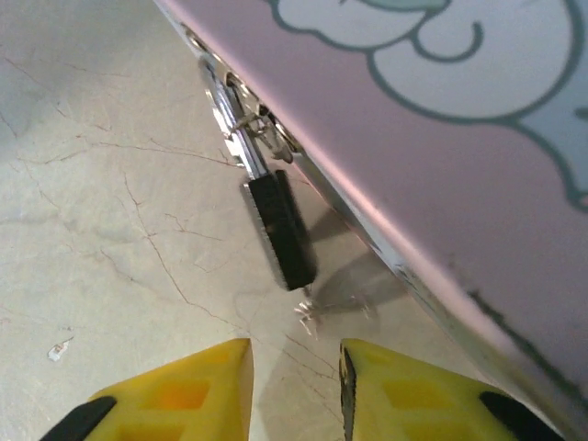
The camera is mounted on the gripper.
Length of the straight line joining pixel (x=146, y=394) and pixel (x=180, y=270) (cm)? 6.3 cm
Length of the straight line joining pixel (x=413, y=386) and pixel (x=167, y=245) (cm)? 9.4 cm
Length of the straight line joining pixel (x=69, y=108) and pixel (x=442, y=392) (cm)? 18.3 cm
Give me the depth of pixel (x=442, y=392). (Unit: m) 0.066 m
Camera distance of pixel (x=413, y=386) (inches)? 2.8 in
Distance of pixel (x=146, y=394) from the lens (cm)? 6.6 cm
